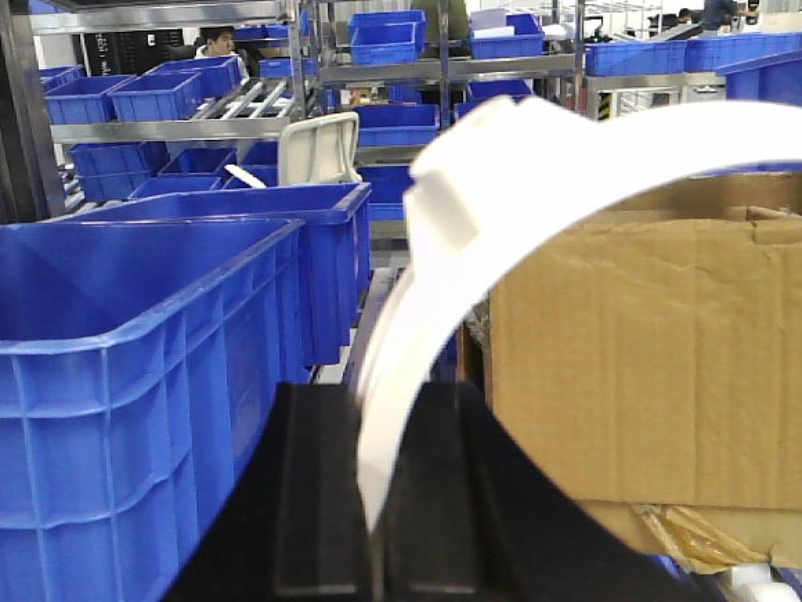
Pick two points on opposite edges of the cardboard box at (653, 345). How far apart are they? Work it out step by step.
Actual size ≈ 18.4 cm
Edges: (653, 223), (653, 550)
Size in pixels = 550 - 223 = 327 px
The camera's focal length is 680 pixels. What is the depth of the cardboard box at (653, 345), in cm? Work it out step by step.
Distance = focal length · actual size / size in pixels = 680 · 18.4 / 327 = 38.3 cm
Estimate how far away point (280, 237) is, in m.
0.542
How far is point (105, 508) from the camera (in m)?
0.295
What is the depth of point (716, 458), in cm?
36.7
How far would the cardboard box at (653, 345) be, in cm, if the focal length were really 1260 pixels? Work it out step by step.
Distance = focal length · actual size / size in pixels = 1260 · 18.4 / 327 = 70.9 cm
